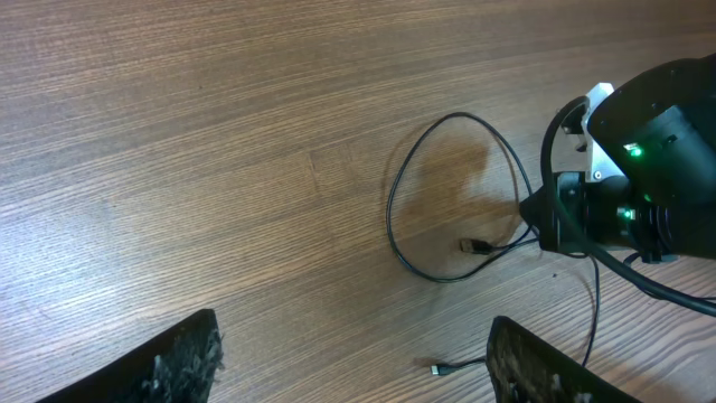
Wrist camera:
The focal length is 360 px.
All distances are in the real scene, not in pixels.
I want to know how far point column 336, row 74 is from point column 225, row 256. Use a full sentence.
As the crow flies, point column 336, row 74 to point column 225, row 256 is 19.3 cm.

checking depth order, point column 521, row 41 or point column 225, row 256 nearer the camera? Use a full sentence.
In this photo, of point column 521, row 41 and point column 225, row 256, the one closer to the camera is point column 225, row 256.

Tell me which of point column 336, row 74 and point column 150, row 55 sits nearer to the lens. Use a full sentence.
In the comparison between point column 336, row 74 and point column 150, row 55, the closer to the camera is point column 150, row 55.

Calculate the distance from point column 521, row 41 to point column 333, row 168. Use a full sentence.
The distance from point column 521, row 41 to point column 333, row 168 is 27.5 cm.

